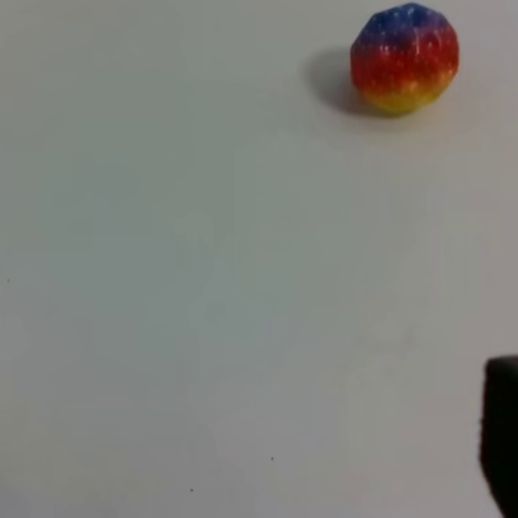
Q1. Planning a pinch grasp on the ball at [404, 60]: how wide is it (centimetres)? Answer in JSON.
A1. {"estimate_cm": 6.8}

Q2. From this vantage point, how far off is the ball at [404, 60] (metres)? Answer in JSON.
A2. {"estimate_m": 0.514}

